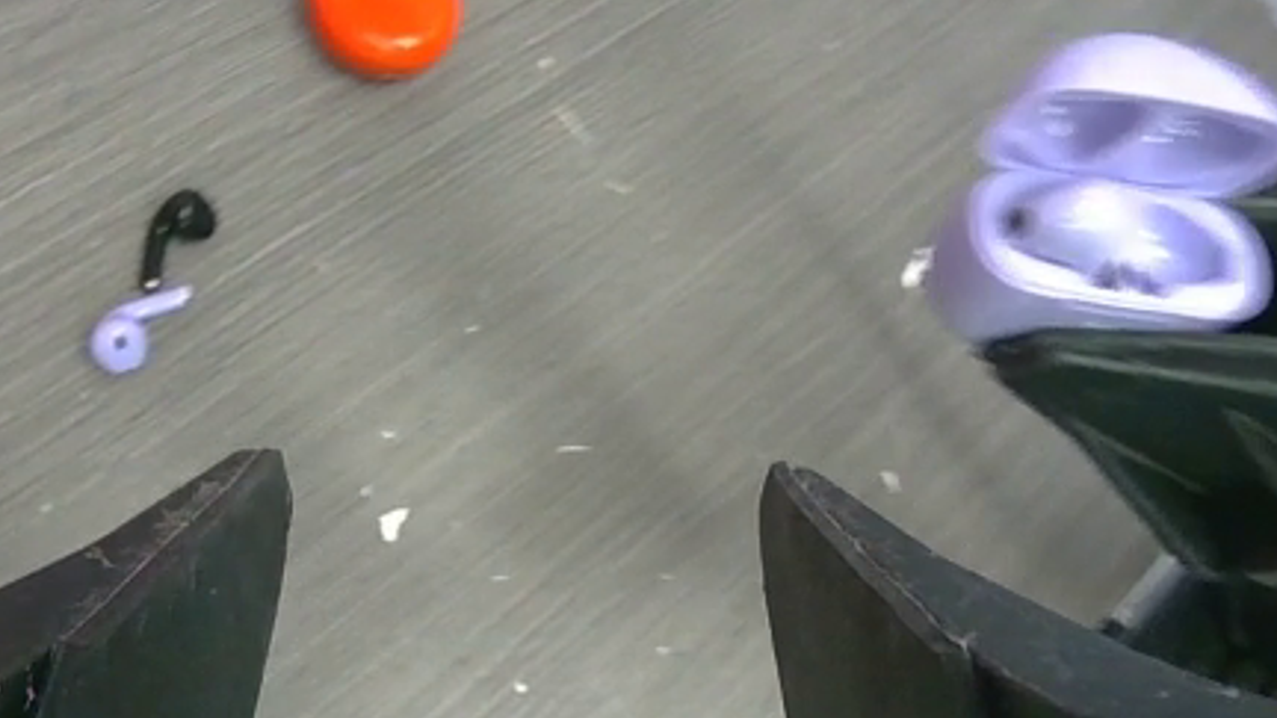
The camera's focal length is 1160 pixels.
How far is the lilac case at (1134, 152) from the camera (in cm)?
16.3
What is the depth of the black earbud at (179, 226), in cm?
33.7
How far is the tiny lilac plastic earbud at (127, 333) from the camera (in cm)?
32.8
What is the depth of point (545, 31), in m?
0.410
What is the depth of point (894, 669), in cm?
9.7
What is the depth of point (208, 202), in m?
0.347
